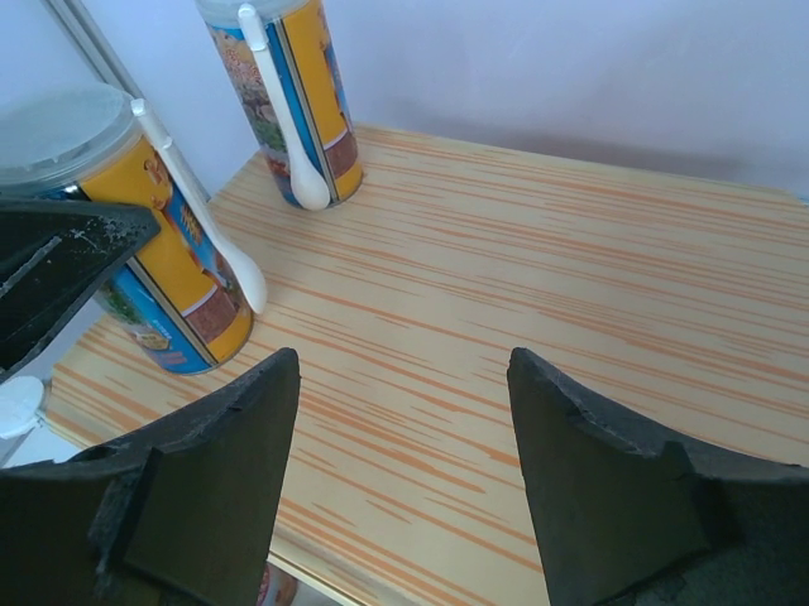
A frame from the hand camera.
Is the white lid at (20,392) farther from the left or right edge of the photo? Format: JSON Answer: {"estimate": "right"}
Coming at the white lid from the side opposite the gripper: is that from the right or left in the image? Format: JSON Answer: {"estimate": "left"}
